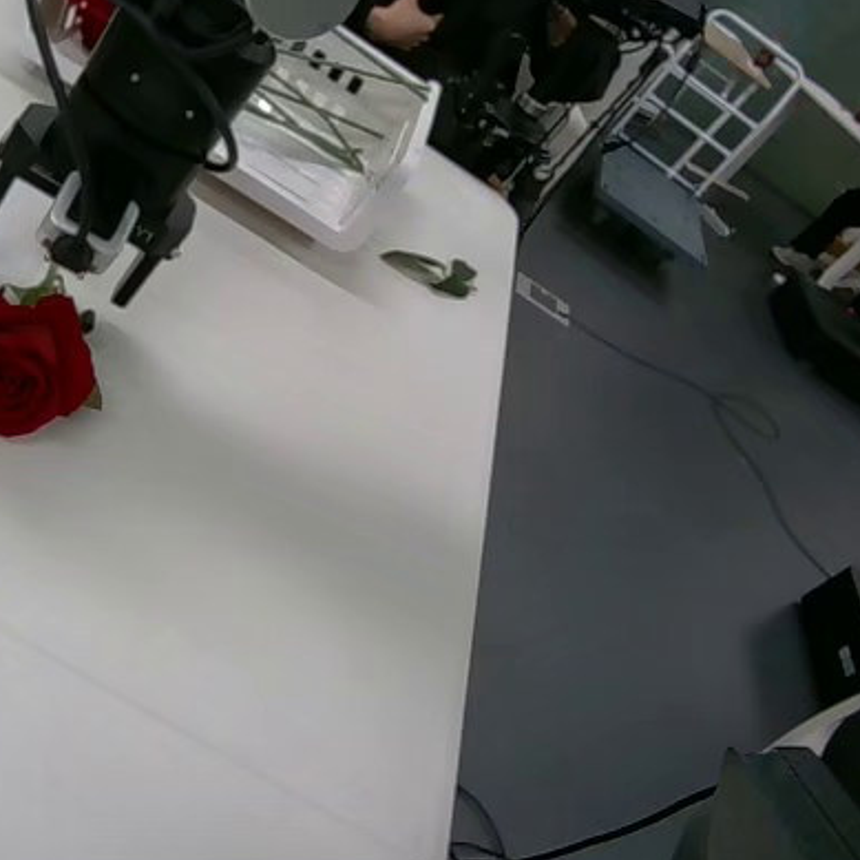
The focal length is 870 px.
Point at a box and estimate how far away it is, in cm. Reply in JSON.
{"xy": [328, 153], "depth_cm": 94.2}
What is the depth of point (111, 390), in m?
0.56
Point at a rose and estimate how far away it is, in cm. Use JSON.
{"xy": [12, 361], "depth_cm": 46.7}
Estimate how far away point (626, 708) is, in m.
1.73
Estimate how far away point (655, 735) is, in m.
1.72
